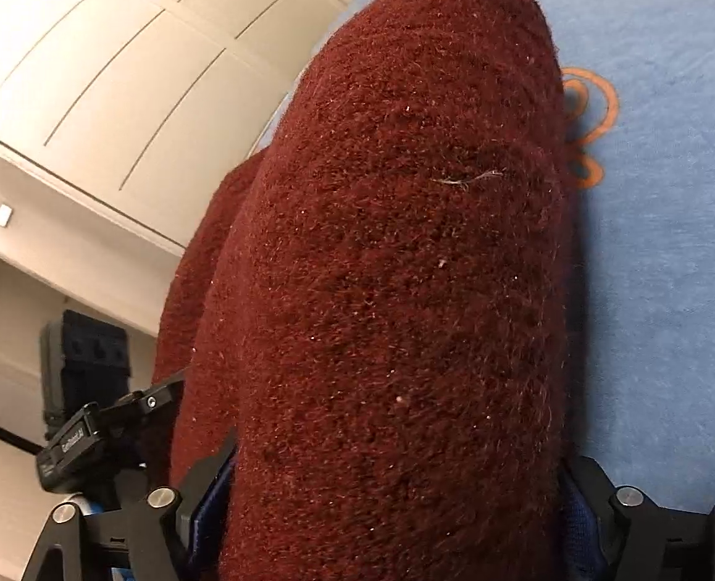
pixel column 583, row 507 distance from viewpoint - 0.063 metres
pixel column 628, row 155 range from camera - 0.109 metres
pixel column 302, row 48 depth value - 1.361 metres
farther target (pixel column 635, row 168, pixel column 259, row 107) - pixel column 259, row 107
